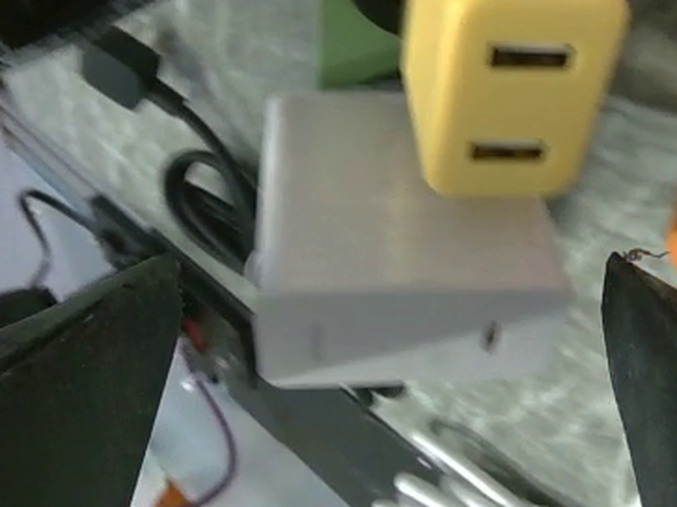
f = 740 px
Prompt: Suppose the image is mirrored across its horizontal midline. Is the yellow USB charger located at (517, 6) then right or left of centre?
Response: Right

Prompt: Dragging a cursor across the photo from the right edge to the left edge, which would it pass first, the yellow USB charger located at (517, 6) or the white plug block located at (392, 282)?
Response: The yellow USB charger

